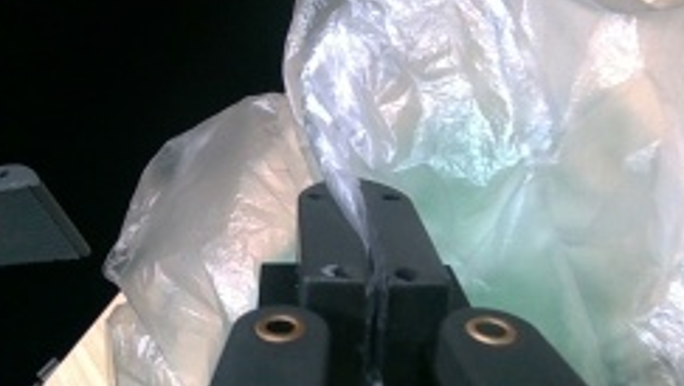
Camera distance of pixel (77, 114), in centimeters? 95.4
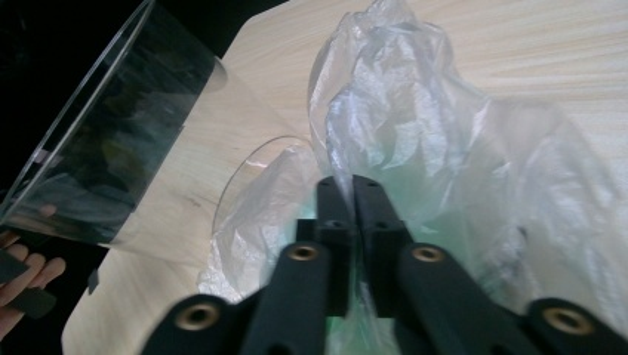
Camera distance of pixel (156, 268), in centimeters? 38.1
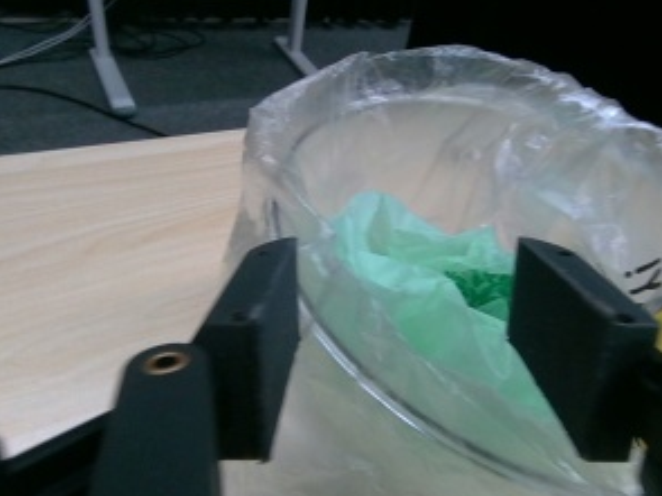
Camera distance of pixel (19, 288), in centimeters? 29.2
